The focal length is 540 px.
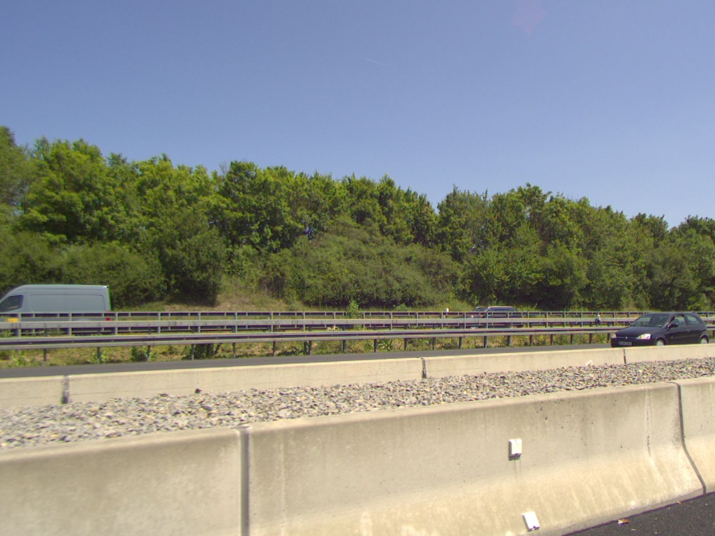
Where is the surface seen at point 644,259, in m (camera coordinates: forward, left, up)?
(61.66, -33.99, 0.94)

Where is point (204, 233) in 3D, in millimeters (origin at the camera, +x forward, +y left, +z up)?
(38577, 10496, 2277)

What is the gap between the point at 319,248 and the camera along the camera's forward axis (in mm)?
45241

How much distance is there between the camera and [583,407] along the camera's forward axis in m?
3.68

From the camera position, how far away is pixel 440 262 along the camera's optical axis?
48.9 metres

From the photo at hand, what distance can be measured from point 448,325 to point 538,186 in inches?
1588

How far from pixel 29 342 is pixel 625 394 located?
15988 mm

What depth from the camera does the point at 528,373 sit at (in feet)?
19.6

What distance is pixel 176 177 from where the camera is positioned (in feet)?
137

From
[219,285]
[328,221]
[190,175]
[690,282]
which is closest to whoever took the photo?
[219,285]

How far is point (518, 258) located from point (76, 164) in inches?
1602

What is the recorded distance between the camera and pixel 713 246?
63.4 meters

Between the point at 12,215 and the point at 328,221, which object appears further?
the point at 328,221

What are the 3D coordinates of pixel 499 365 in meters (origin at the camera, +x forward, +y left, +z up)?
(6.58, -1.77, -1.17)

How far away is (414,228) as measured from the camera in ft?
178

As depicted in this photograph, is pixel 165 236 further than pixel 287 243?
No

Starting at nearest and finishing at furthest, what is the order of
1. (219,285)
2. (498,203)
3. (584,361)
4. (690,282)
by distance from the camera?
(584,361)
(219,285)
(498,203)
(690,282)

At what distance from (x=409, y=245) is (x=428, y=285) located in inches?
155

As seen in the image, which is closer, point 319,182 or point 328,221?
point 328,221

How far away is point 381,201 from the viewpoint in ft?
179

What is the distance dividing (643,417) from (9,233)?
40.0m

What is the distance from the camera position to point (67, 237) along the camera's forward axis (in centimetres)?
3723

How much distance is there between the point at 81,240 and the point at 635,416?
127ft
